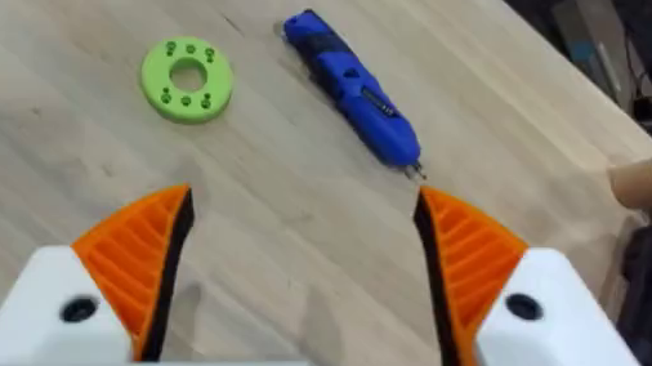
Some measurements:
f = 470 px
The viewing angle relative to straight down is 25°.
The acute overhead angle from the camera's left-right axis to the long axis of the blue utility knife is 49°.
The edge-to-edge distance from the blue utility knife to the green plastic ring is 7.5 cm.
